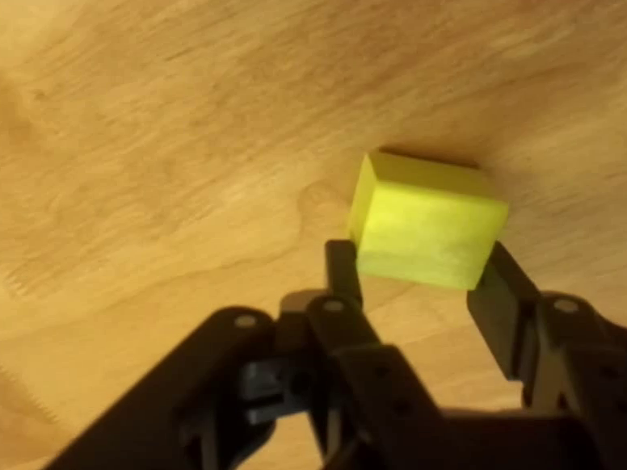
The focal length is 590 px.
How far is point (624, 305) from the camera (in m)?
0.19
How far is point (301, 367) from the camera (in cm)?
11.8
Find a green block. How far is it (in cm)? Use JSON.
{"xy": [428, 211], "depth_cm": 15.0}
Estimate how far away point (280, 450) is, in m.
0.26
